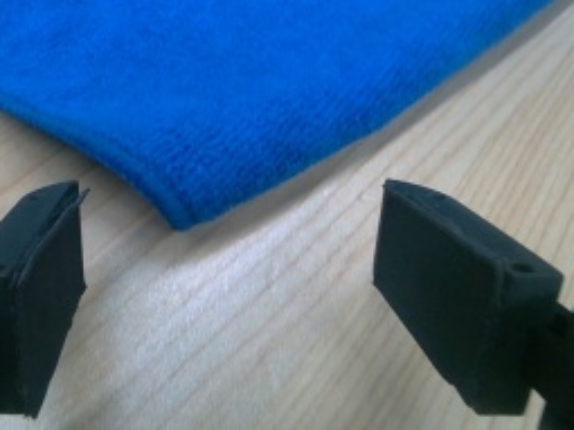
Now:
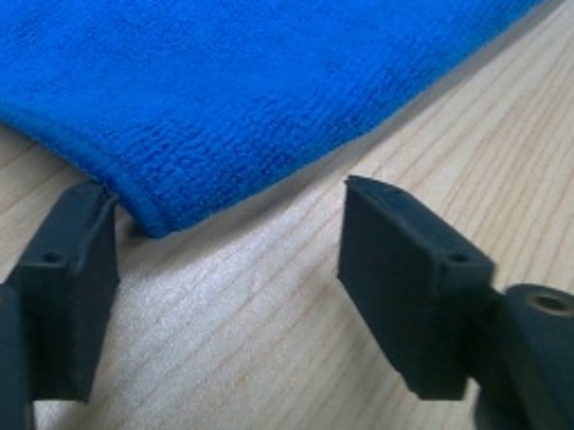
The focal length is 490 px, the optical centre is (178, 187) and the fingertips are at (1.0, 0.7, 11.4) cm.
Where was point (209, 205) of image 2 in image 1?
[229, 199]
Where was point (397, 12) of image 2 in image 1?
[406, 17]
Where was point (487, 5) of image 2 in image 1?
[492, 11]
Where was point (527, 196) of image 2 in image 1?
[532, 192]
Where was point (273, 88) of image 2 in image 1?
[287, 90]
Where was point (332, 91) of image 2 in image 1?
[342, 91]
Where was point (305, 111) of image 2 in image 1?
[317, 110]
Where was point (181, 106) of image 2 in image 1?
[201, 109]
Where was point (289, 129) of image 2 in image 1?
[302, 128]
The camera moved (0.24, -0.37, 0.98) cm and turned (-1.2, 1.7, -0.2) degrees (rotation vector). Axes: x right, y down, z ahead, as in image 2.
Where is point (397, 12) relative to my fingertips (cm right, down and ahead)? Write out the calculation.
Match in image 1: (406, 17)
Lens distortion: small
With the camera's turn undone = (406, 17) rotated by (1.2, -1.7, 0.2) degrees = (391, 9)
Shift in x = 391 - 397 = -6 px, too small to triangulate
Depth by eye ≈ 14.7 cm
Right of the camera = (x - centre x) * depth / focal length = (397 - 178) * 14.7 / 490 = 6.6 cm
Down from the camera = (y - centre y) * depth / focal length = (12 - 187) * 14.7 / 490 = -5.2 cm
Offset = (right, down, depth) - fingertips = (6.6, -5.2, 14.7) - (1.0, 0.7, 11.4) = (5.6, -5.9, 3.3) cm
Between the fingers? no
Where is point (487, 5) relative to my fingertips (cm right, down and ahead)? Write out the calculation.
Match in image 1: (492, 11)
Lens distortion: small
With the camera's turn undone = (492, 11) rotated by (1.2, -1.7, 0.2) degrees = (475, 4)
Shift in x = 475 - 487 = -12 px
Pixels from centre = 475 - 178 = 297 px
Depth = (focal length * move right - pixels from centre * move ahead) / shift = (490 * 0.24 - 297 * 0.98) / (-12) = (117.6 - 291.06) / (-12) = -173.46 / (-12) = 14.5 cm
Right of the camera = (x - centre x) * depth / focal length = (487 - 178) * 14.5 / 490 = 9.1 cm
Down from the camera = (y - centre y) * depth / focal length = (5 - 187) * 14.5 / 490 = -5.4 cm
Offset = (right, down, depth) - fingertips = (9.1, -5.4, 14.5) - (1.0, 0.7, 11.4) = (8.1, -6.1, 3.1) cm
Between the fingers? no
